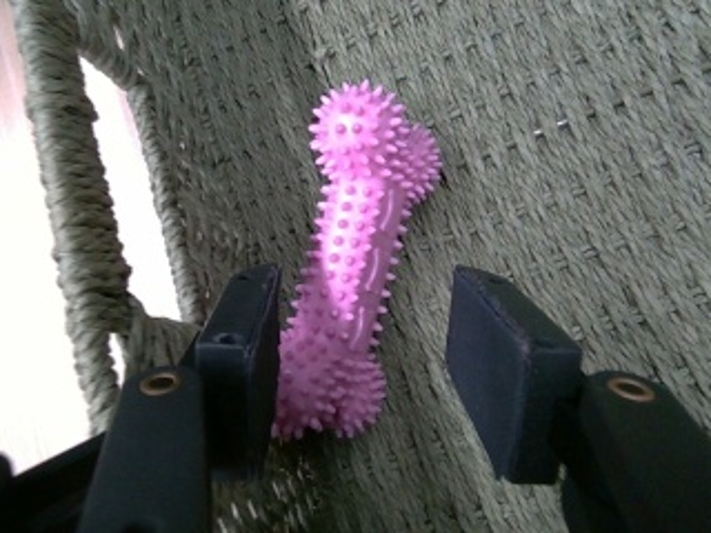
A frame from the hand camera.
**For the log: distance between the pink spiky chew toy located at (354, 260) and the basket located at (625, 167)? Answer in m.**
0.112 m

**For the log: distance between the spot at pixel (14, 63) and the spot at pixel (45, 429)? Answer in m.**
0.205 m

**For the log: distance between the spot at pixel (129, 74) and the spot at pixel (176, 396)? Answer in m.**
0.122 m

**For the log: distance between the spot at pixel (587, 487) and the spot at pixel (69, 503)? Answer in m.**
0.065 m

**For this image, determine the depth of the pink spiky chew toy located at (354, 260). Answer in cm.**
15.2 cm

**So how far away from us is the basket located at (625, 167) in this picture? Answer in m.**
0.187 m

